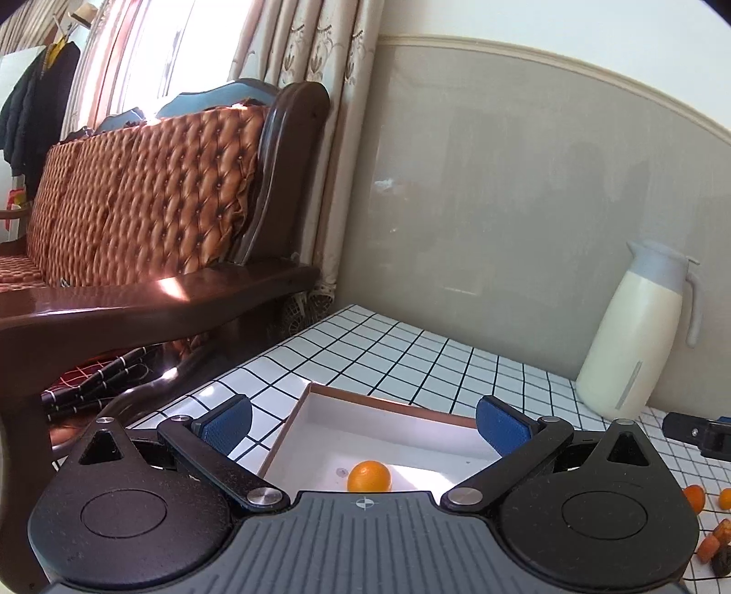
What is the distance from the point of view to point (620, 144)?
402 millimetres

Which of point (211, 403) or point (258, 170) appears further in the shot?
point (258, 170)

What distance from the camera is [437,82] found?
0.504m

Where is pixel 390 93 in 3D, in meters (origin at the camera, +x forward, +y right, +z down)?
(0.543, 0.047, -0.417)

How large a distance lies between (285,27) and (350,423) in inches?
28.68

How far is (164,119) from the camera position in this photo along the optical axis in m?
0.589

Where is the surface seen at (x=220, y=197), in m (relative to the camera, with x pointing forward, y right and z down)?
(0.500, -0.235, -0.193)

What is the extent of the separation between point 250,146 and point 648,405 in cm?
85.0

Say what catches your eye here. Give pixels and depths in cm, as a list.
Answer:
- orange fruit (368,476): 22.5 cm

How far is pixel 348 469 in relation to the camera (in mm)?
267

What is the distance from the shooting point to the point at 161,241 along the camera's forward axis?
54.3 centimetres

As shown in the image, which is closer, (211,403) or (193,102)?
(211,403)

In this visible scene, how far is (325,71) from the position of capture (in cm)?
51.7

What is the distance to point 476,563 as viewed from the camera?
0.042 m

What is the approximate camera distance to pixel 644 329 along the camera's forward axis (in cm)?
35.4

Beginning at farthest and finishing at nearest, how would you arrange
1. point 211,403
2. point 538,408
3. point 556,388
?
point 556,388 > point 538,408 > point 211,403

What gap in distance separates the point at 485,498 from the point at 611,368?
468mm

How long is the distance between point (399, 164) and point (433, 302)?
0.851ft
